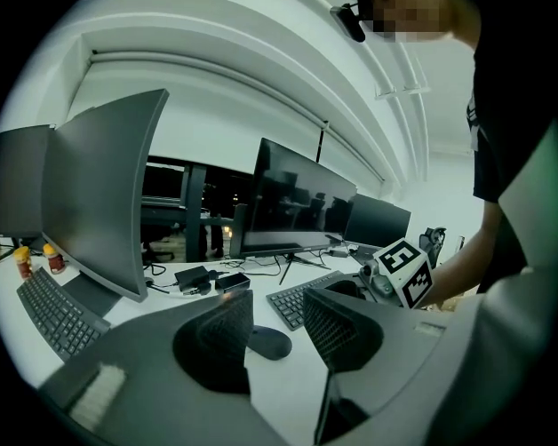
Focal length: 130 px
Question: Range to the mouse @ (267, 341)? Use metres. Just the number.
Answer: 0.22

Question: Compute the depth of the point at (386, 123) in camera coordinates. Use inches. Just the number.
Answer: 40

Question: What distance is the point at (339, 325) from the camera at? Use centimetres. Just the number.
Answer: 5

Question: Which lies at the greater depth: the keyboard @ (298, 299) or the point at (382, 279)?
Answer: keyboard @ (298, 299)

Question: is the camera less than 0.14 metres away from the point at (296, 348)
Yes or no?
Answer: No

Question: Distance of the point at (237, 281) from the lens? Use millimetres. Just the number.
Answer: 341

